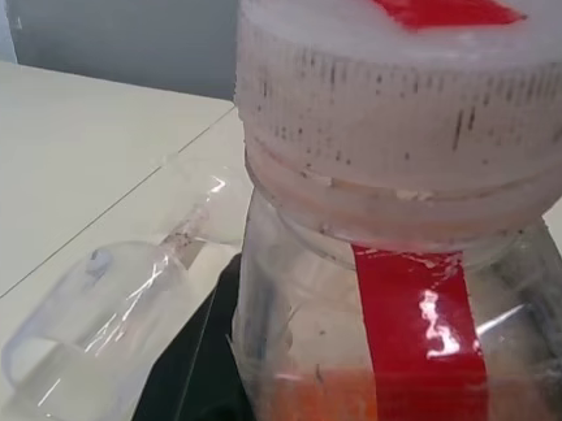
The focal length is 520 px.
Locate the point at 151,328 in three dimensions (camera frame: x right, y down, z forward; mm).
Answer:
(-74, 68, 307)

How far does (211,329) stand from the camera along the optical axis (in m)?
0.07

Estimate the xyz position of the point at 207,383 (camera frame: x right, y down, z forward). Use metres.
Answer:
(-0.009, 0.021, 0.062)

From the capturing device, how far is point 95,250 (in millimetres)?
372

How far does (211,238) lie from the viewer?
38.8cm

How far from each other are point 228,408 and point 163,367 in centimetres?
1.1

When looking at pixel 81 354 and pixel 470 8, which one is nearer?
pixel 470 8

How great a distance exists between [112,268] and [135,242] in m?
0.03

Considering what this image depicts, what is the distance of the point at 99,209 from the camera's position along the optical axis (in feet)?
1.38

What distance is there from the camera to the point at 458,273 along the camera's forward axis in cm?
5.9

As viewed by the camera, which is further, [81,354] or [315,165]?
[81,354]

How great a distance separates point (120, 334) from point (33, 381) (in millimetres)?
48

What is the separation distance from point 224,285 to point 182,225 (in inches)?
13.17

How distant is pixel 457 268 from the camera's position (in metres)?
0.06

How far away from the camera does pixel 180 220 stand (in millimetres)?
410

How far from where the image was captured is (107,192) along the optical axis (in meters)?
0.45

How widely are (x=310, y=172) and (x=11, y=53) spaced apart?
2.972 ft

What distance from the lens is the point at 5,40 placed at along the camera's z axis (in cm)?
81.5

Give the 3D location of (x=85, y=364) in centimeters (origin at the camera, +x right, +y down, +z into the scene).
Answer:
(-10.4, 8.2, 28.5)
